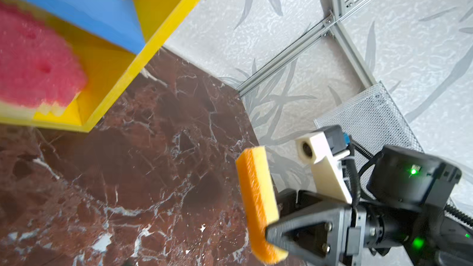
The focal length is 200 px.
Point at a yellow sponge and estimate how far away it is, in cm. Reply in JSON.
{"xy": [260, 203], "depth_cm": 20.5}
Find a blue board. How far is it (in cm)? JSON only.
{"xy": [80, 3], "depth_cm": 13.4}
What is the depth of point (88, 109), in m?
0.229
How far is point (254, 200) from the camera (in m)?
0.208
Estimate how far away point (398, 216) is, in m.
0.255
